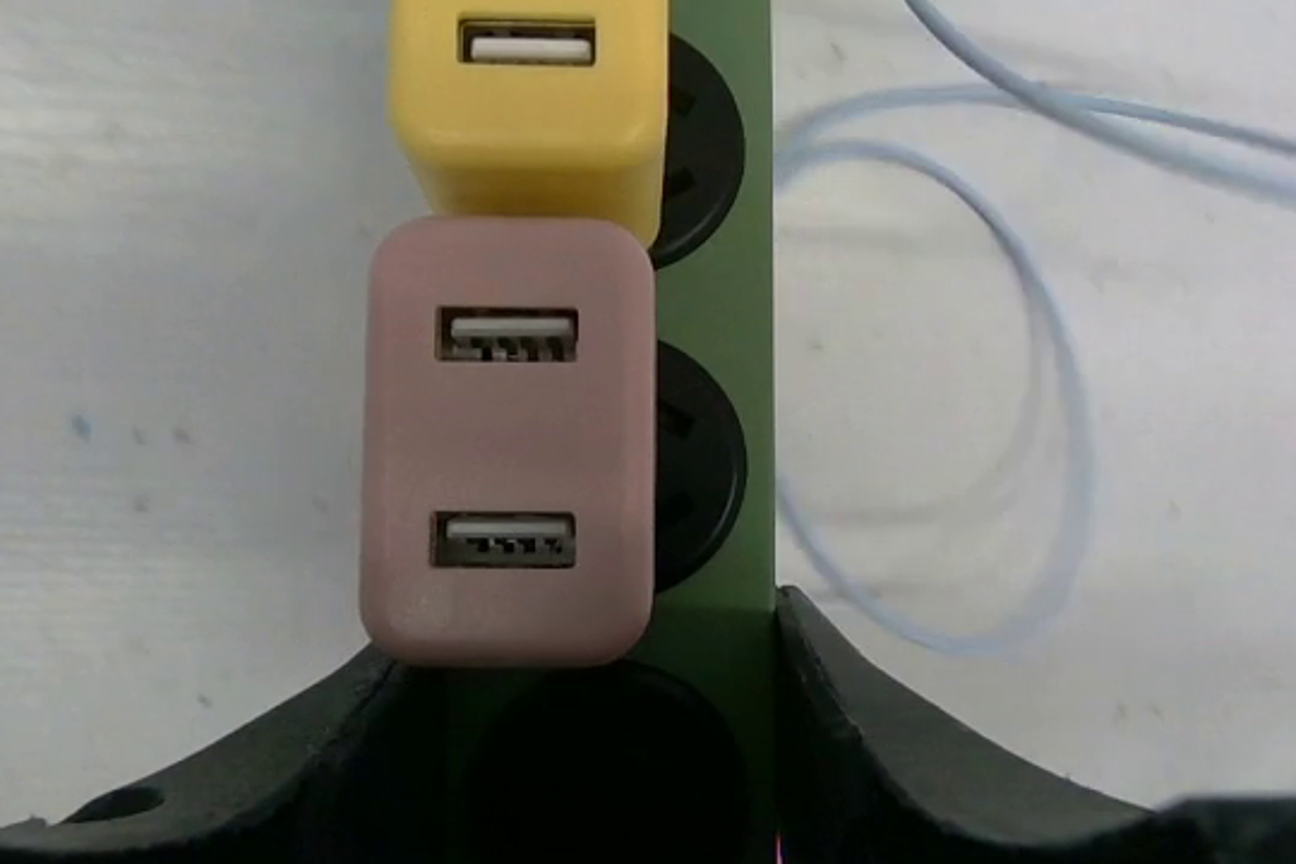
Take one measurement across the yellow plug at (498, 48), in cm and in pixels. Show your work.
True span ≈ 2.5 cm
Endpoints: (392, 47), (666, 51)
Apparent span = √((666 − 392)² + (51 − 47)²) = 274 px
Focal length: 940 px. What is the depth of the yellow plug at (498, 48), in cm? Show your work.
Depth = focal length × true span ÷ apparent span = 940 × 2.5 ÷ 274 = 8.6 cm
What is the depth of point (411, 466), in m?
0.080
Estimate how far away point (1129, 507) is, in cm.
27.0
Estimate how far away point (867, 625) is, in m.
0.249
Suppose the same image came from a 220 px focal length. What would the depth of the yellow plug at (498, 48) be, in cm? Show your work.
Depth = focal length × true span ÷ apparent span = 220 × 2.5 ÷ 274 = 2.0 cm
